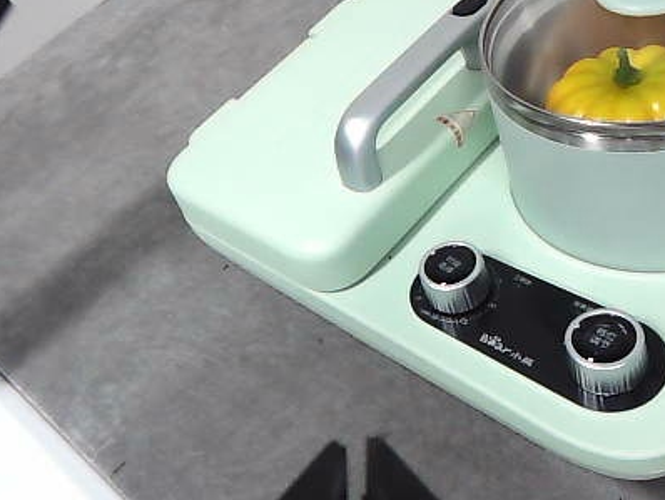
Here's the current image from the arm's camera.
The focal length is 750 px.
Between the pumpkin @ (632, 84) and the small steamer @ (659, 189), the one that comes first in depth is the small steamer.
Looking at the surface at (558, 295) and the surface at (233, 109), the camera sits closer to the surface at (558, 295).
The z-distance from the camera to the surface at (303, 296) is 0.434 m.
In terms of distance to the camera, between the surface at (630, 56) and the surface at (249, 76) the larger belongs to the surface at (249, 76).
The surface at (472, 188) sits 0.434 m from the camera.
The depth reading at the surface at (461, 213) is 0.424 m.
